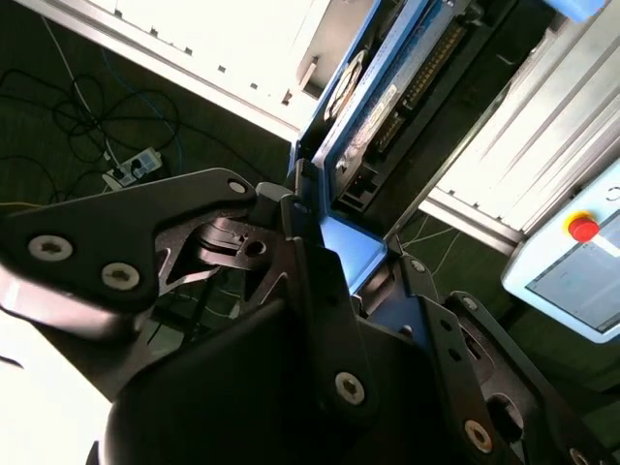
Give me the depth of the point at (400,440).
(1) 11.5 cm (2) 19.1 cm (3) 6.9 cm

(3) 6.9 cm

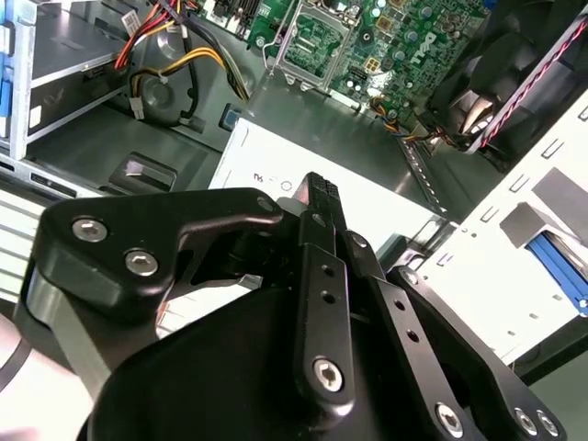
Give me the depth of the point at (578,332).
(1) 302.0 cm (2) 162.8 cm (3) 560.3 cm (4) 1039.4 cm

(2) 162.8 cm

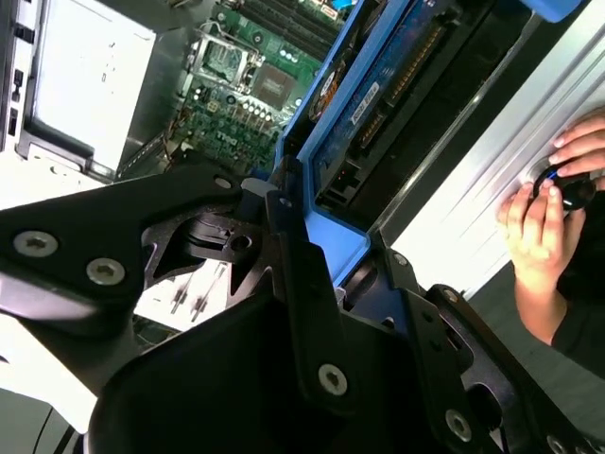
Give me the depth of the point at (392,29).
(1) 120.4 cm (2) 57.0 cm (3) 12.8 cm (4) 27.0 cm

(3) 12.8 cm

